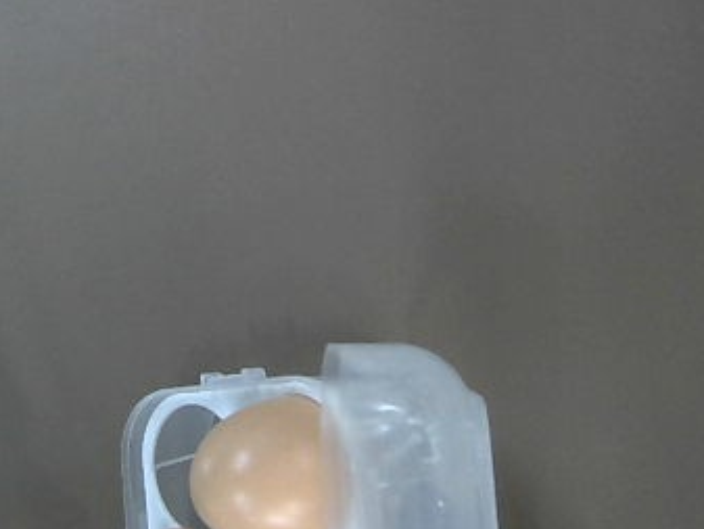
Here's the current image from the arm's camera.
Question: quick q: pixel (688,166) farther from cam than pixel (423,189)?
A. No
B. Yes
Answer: A

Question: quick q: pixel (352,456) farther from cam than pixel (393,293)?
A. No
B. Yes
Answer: A

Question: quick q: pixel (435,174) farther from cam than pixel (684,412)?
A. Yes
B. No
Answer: A

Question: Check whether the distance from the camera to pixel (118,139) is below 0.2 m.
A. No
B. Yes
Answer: A

